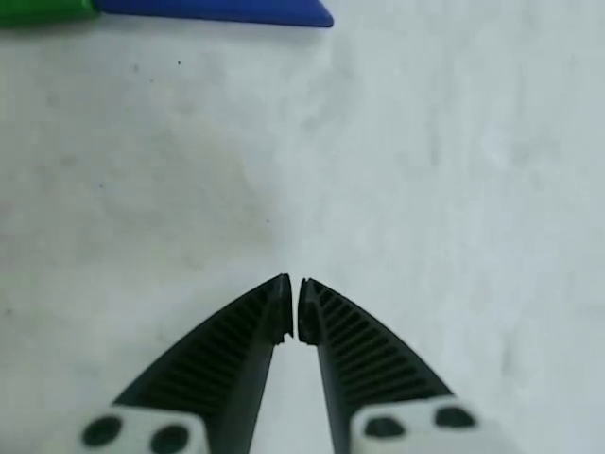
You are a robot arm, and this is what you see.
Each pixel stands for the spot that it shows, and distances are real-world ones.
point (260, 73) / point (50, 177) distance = 77 millimetres
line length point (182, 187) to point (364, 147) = 62 millimetres
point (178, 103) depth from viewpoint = 136 millimetres
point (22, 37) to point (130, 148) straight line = 45 millimetres
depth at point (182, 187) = 142 millimetres
